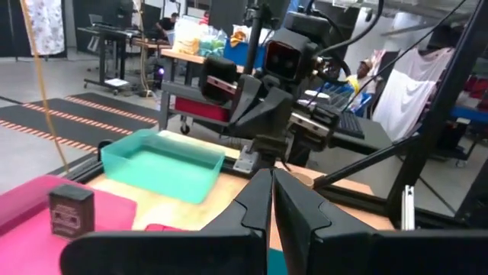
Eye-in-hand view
Along the approach axis only, how far from the fingertips to the pink tray seen at (31,247)? Measure in mm. Just the number. Answer: 192
Aligning with the pink tray seen at (31,247). Lateral correction? Vertical correction? Measure in mm. Answer: left 332, down 221
The dark box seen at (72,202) is the target. How far do I shift sideways and vertically to align? Measure in mm. Answer: left 275, down 160
Along the approach axis only, how far from the fingertips to the dark box? Measure in mm. Just the number. Answer: 218
